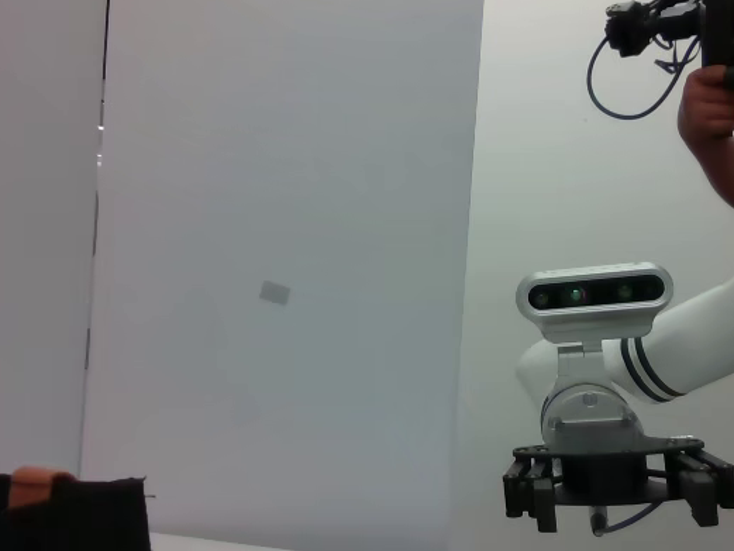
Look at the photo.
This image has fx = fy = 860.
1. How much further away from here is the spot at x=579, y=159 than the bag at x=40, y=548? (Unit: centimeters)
177.7cm
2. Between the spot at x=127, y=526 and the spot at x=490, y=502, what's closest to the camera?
the spot at x=127, y=526
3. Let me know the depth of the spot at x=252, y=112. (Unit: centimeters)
92.0cm
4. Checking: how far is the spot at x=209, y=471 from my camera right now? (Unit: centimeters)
92.3cm
